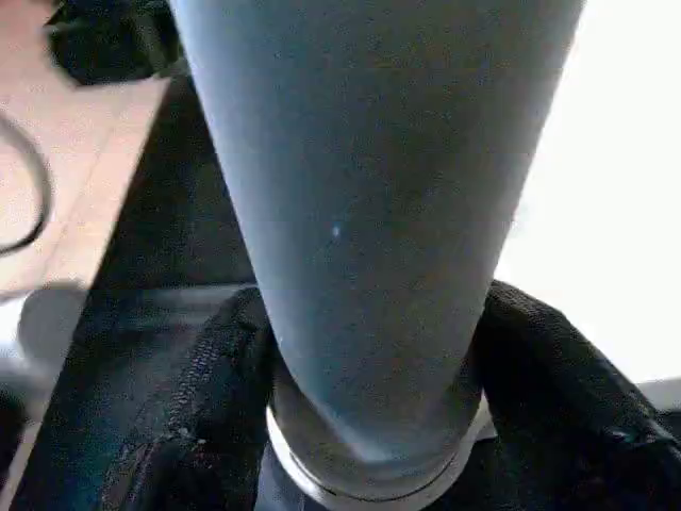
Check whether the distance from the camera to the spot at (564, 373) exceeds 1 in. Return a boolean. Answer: true
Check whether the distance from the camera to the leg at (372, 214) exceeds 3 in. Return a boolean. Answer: false
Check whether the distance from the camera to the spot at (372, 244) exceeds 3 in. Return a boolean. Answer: false
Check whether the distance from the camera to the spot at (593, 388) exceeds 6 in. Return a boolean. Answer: false
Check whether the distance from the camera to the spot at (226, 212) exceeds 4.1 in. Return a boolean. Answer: true
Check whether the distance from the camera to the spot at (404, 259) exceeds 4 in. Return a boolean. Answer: false
